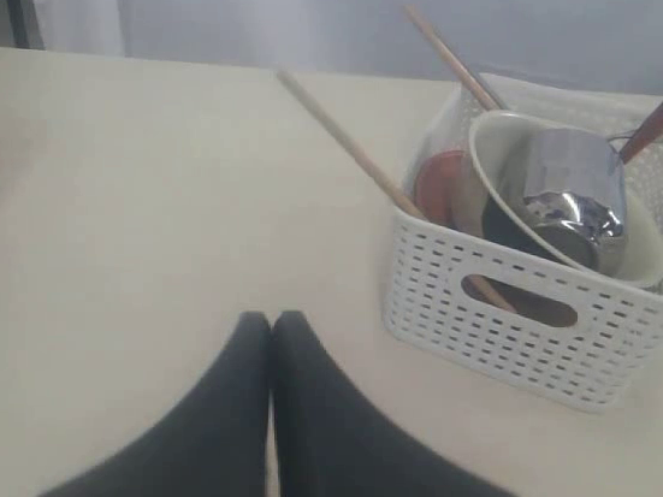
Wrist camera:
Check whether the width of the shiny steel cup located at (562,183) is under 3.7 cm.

No

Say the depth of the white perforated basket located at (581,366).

Roughly 31.2 cm

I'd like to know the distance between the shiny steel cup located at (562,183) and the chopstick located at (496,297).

Roughly 6.9 cm

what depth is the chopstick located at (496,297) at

Roughly 30.9 cm

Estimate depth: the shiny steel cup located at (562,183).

Roughly 31.0 cm

